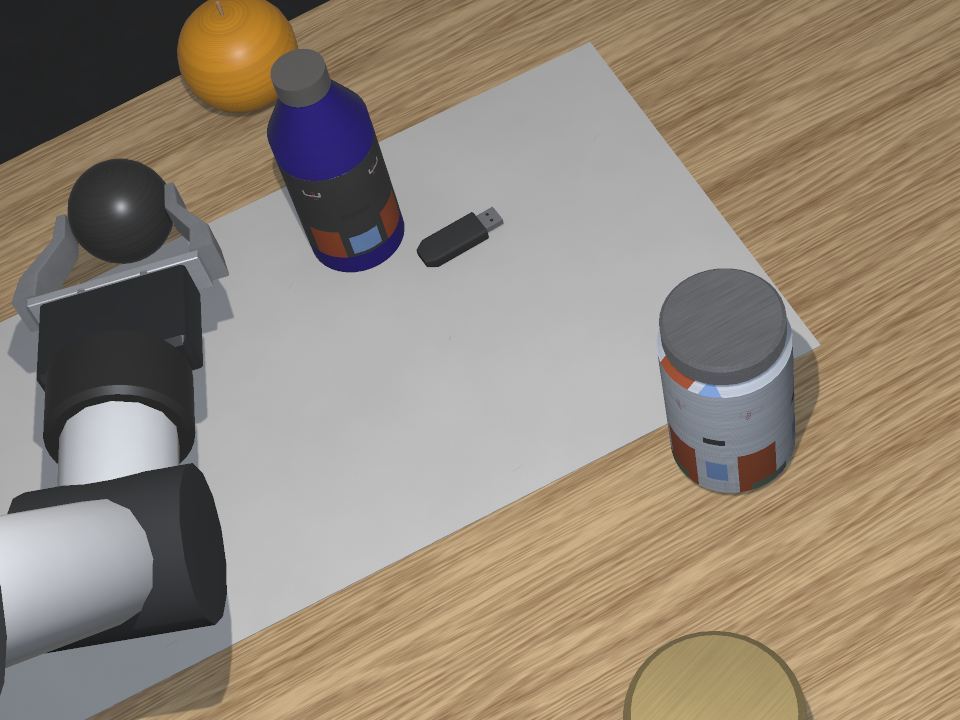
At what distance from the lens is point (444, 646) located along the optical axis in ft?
2.88

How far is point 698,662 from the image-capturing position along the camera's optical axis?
2.665 feet

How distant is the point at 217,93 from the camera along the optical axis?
106.4 centimetres

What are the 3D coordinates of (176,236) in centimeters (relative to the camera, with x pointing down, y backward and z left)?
(-7.6, -105.8, 18.6)

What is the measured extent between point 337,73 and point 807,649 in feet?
1.61

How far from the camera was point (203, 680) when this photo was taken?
88.9cm

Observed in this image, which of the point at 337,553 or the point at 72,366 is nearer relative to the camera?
the point at 72,366

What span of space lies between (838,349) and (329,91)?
30.8cm

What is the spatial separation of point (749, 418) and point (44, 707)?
0.39m

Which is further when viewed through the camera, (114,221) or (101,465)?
(114,221)

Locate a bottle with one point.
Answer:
[332, 165]

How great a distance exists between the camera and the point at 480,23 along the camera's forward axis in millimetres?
1115

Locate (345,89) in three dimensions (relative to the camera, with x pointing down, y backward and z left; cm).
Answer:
(-14.8, -94.5, 7.4)

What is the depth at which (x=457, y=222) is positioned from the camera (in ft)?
3.33

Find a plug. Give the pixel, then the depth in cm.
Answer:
[458, 237], 100.9 cm

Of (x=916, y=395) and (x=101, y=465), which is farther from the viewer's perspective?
(x=916, y=395)

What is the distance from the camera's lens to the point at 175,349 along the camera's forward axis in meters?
0.83

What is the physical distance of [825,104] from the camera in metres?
1.03

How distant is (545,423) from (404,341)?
0.334 feet
